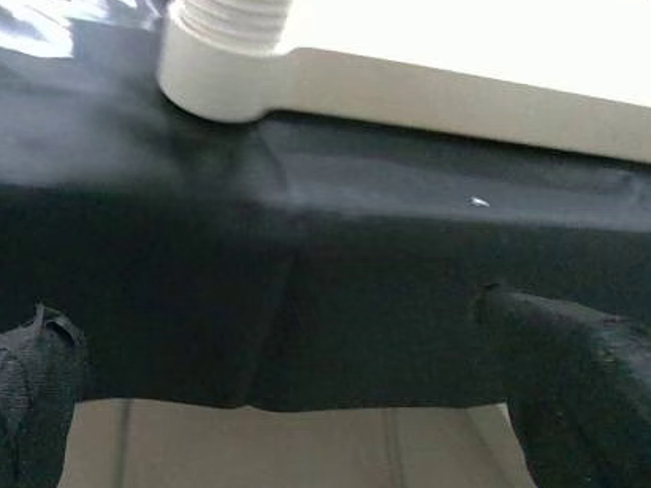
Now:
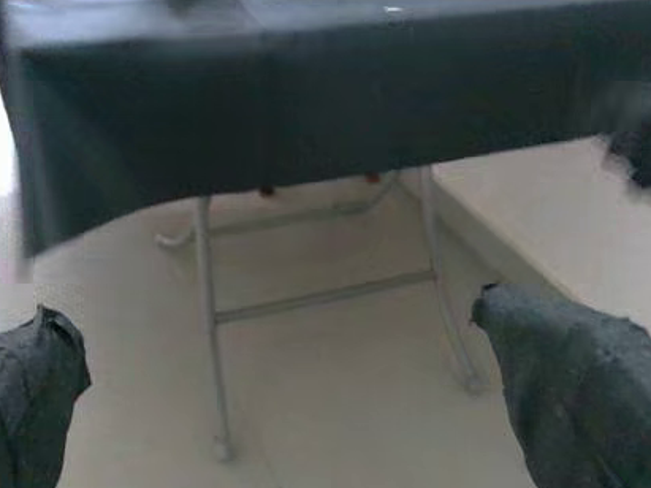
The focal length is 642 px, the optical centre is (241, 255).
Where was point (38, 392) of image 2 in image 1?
on the gripper
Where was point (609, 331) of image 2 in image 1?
on the gripper
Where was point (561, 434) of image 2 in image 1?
on the gripper
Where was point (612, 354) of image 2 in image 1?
on the gripper
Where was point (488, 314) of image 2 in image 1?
on the gripper
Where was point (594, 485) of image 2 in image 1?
on the gripper
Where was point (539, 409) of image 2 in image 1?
on the gripper
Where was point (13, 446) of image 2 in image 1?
on the gripper
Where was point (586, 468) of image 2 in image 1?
on the gripper
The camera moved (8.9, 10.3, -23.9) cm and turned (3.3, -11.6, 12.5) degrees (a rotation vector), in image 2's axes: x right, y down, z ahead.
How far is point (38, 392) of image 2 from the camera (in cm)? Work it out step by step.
Same point in image 1: it moves with the camera, so can't triangulate
Estimated depth: about 8.3 cm
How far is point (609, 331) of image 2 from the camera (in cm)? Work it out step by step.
Same point in image 1: it moves with the camera, so can't triangulate
Estimated depth: about 7.9 cm
